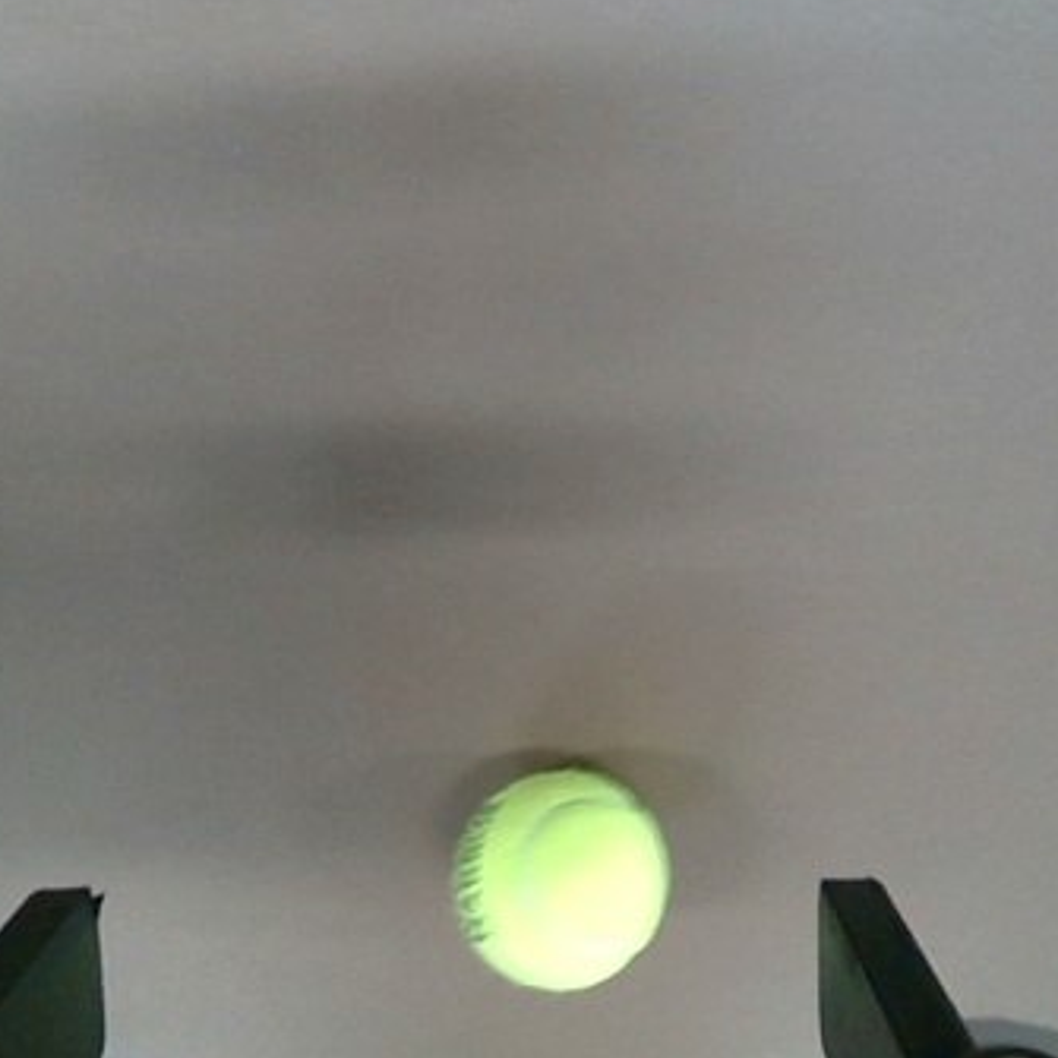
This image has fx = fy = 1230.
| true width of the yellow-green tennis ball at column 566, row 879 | 6.6 cm. |
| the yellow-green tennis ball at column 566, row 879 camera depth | 36.9 cm. |
